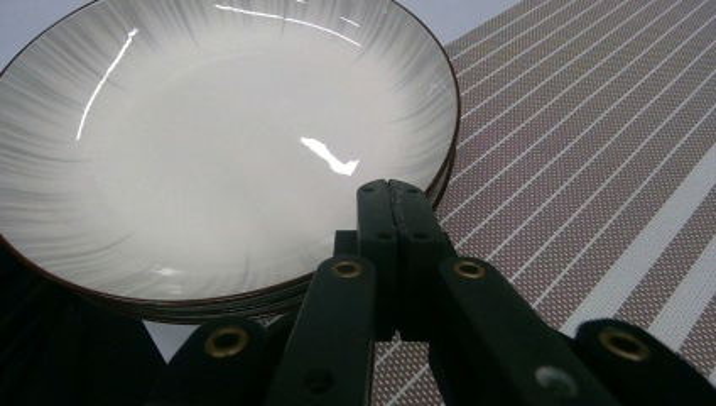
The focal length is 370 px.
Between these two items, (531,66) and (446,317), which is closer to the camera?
(446,317)

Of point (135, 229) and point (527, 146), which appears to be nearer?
point (135, 229)

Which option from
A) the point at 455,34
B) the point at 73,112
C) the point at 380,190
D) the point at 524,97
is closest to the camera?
the point at 380,190

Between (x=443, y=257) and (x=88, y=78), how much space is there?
0.204 metres

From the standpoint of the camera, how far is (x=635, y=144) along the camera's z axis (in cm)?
19.4

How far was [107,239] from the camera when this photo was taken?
0.486ft

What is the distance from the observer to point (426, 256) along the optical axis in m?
0.078

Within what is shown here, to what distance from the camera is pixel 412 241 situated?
0.078 meters

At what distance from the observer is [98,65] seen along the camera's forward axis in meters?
0.188

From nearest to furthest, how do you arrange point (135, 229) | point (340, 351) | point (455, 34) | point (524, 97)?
point (340, 351), point (135, 229), point (524, 97), point (455, 34)

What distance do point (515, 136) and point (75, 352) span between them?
0.218 meters

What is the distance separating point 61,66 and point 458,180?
7.94 inches

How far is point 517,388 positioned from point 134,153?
192 millimetres

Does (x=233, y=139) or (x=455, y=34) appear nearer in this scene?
(x=233, y=139)

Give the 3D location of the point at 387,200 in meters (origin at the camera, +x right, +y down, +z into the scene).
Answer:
(0.008, -0.001, 0.100)

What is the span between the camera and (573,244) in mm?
163

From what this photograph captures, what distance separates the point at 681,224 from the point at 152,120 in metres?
0.262

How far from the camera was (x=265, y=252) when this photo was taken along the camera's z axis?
0.509 feet

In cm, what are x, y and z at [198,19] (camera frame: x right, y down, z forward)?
(-9.0, -10.5, 20.7)

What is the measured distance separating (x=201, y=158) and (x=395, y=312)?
0.451ft

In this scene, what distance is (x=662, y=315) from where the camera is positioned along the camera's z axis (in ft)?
0.479

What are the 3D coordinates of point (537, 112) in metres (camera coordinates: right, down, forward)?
(0.102, -0.052, 0.206)

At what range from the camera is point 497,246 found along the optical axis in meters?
0.162
